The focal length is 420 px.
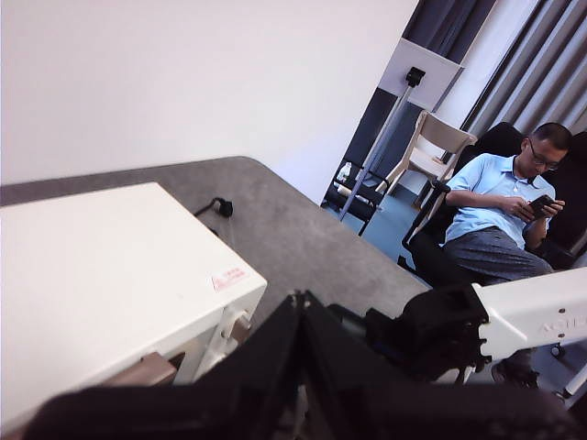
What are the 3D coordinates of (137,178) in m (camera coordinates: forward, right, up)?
(0.859, -0.336, 0.087)

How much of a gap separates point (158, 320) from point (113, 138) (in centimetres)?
56.0

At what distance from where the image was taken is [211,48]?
0.840 metres

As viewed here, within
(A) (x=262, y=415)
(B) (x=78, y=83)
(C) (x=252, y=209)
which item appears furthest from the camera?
(C) (x=252, y=209)

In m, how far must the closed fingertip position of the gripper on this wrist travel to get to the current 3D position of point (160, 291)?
0.290

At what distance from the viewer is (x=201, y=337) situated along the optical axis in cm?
40.6

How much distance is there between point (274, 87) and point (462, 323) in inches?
33.44

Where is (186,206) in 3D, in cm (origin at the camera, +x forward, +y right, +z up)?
(84.5, -23.1, 2.8)

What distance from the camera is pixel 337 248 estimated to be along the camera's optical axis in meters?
0.950

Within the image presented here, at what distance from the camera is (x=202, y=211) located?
0.838 m

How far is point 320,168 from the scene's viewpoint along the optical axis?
5.080ft

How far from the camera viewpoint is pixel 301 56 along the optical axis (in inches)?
42.18

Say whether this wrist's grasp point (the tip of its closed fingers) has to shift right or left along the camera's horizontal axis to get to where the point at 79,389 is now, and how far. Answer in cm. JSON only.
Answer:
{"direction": "left", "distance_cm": 15.4}

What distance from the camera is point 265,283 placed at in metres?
0.451

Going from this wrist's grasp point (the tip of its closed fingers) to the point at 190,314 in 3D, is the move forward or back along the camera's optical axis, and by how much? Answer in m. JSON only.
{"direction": "forward", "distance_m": 0.248}

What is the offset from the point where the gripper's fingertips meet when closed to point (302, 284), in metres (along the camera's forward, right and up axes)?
(0.666, 0.002, -0.092)

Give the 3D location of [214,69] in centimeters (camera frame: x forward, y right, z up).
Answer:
(88.2, -18.2, 32.0)

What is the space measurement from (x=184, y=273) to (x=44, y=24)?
1.484 ft

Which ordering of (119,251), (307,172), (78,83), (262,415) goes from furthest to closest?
(307,172) → (78,83) → (119,251) → (262,415)

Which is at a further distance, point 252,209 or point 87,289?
point 252,209

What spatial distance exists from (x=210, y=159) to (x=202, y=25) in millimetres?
341

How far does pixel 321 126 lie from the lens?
4.484 feet

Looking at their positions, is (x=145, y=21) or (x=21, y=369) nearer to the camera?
(x=21, y=369)

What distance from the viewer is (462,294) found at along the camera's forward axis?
0.392 metres

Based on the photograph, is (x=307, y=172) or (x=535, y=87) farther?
(x=535, y=87)

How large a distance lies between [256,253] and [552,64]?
2.483 meters

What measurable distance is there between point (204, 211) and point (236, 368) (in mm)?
785
